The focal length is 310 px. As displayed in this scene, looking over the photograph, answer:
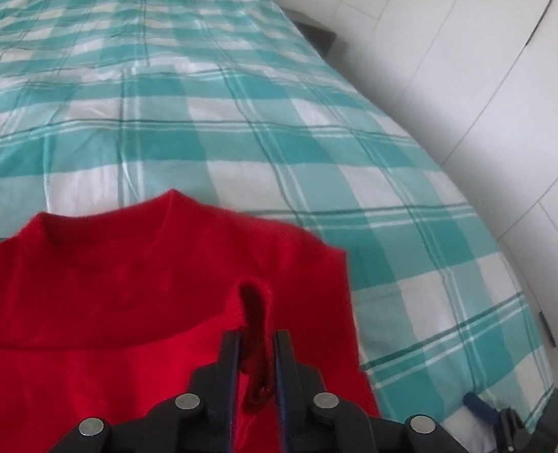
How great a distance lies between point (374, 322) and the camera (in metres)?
0.293

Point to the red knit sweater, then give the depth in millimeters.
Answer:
(94, 328), 192 millimeters

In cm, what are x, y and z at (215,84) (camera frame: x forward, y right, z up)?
(48.6, -10.2, 24.2)

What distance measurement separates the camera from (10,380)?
14.0 centimetres

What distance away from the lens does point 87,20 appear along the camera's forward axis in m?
0.609

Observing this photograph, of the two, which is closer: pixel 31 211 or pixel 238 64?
pixel 31 211

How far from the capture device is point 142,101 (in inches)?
15.51

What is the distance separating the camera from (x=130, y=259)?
0.782 ft

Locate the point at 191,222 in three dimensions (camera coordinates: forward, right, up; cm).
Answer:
(26.8, -7.6, 0.4)

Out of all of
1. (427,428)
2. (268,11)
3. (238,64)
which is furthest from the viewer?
(268,11)

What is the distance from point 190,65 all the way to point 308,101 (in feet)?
0.732

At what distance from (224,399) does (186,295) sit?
17.0 centimetres

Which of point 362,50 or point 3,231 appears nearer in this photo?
point 3,231

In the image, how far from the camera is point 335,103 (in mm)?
560

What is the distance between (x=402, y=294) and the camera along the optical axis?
1.061 feet

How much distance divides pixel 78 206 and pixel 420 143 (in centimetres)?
134.3

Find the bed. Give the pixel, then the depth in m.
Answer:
(156, 99), 0.408 m

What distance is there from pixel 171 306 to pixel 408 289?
0.829 ft

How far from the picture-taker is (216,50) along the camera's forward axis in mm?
609
